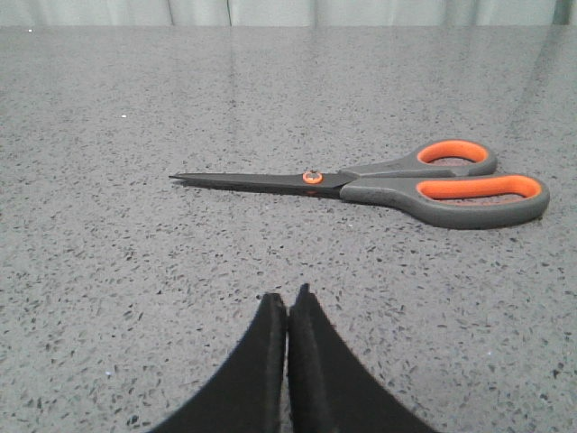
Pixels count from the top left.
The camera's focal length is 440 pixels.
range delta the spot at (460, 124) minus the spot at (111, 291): 5.2in
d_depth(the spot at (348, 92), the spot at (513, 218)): 6.0in
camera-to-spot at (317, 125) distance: 12.5in
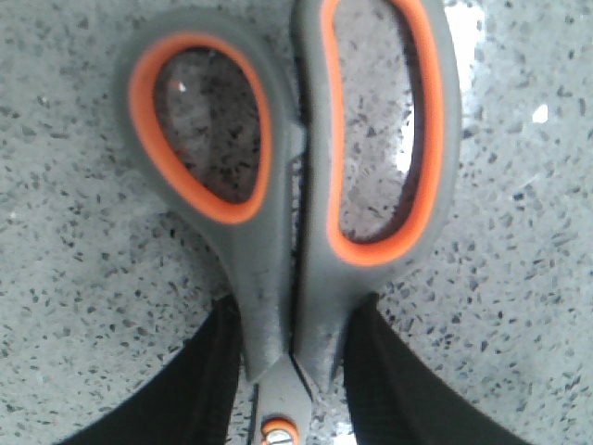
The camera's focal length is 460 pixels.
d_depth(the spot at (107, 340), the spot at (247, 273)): 1.0in
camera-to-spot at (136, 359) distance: 5.2in
